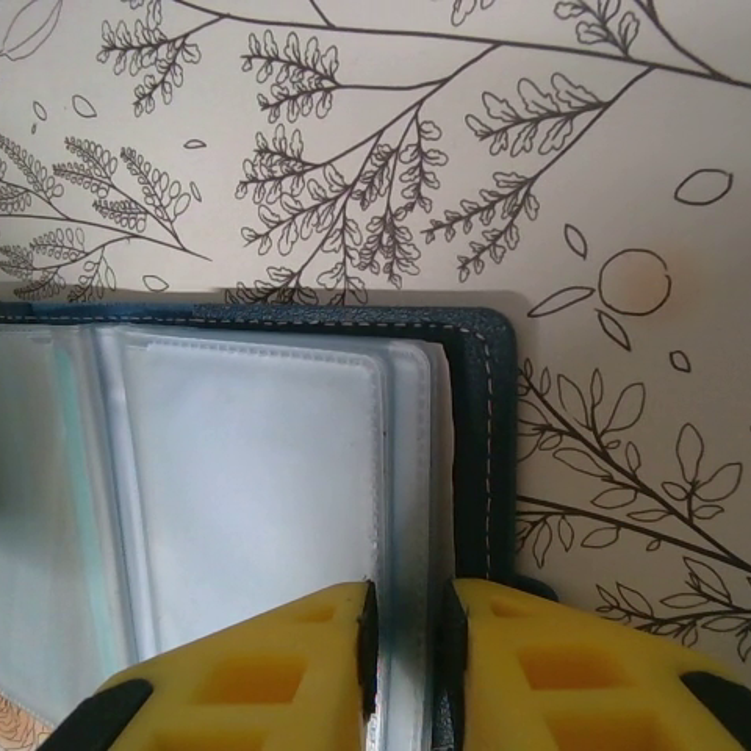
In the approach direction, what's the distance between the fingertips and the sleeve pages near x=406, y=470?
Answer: 0.6 cm
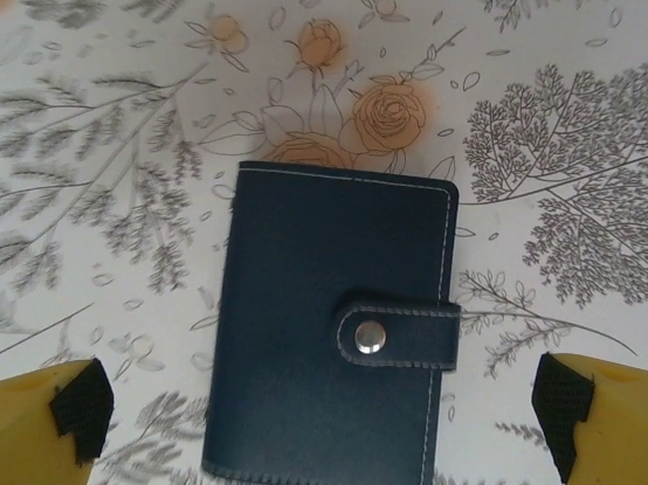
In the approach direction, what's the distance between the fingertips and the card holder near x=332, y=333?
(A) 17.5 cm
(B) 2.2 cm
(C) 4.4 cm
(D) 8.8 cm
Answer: C
